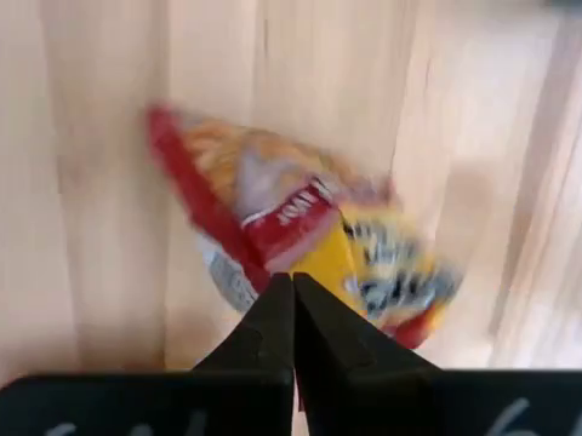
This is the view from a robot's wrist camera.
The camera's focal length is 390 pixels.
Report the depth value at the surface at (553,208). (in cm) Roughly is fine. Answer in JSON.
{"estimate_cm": 32}

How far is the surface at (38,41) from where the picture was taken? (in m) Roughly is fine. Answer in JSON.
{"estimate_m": 0.14}

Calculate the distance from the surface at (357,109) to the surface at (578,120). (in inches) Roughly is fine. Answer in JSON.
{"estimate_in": 7}

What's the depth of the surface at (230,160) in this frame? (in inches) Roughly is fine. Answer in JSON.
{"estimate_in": 6}

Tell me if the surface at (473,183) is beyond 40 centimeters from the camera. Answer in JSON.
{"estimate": false}

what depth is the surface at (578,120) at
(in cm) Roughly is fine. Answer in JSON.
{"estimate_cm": 29}

